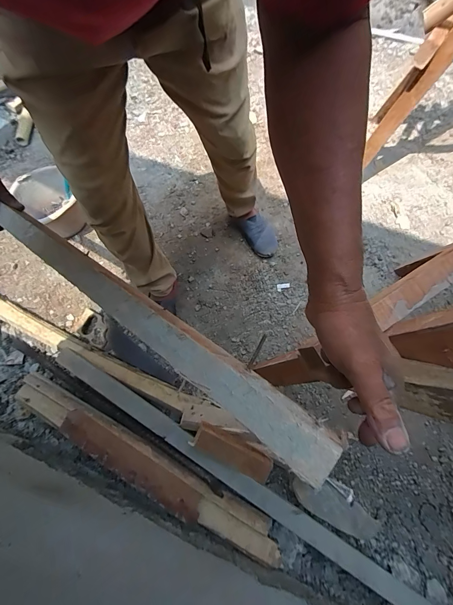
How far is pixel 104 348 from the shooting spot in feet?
3.08

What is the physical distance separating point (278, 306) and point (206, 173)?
0.72 m

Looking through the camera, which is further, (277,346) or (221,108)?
(277,346)

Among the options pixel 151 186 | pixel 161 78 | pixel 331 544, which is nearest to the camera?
pixel 161 78

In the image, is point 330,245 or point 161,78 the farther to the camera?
point 161,78

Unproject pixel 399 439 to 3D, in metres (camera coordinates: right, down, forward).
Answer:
(0.122, 0.097, 0.210)

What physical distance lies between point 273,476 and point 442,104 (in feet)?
6.72

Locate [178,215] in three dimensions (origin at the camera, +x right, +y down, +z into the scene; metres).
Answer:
(-0.190, -0.346, 1.182)

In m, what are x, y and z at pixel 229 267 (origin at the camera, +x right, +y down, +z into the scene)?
(0.011, -0.126, 1.056)

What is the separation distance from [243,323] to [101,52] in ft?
2.39

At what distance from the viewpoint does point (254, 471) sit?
2.378 ft

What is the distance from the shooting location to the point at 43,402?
843mm

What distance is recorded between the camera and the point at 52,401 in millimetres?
840

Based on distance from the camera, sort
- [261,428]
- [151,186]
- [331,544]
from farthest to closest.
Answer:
[151,186] → [331,544] → [261,428]

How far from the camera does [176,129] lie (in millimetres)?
1441

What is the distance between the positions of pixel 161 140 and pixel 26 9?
1.31 metres

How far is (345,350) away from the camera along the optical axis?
23.1 cm

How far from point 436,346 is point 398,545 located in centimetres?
73.4

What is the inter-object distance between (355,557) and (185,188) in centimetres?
132.7

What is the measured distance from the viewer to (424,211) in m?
1.19

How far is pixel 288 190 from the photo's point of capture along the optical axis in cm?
28.7

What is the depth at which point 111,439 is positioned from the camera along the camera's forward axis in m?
0.79

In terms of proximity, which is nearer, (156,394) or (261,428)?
(261,428)
